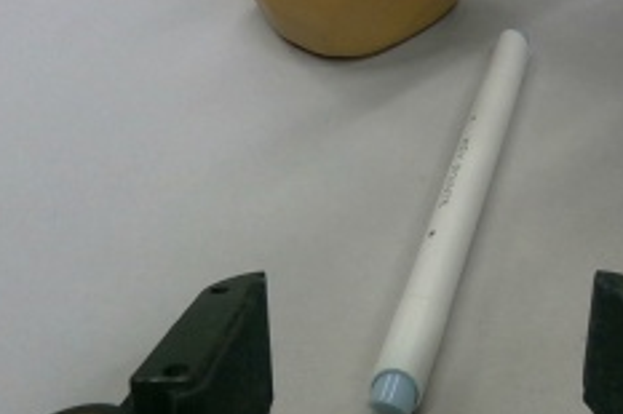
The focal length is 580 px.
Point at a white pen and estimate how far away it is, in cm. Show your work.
Location: (455, 215)
Edge pixels: (431, 219), (474, 233)
Size in pixels = sqrt((474 - 431)^2 + (233 - 219)^2) = 45 px
Real size ≈ 1.3 cm
Distance from the camera = focal length * real size / size in pixels = 580 * 1.3 / 45 = 16.8 cm
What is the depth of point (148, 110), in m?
0.194
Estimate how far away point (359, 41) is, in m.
0.201
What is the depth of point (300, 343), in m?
0.147
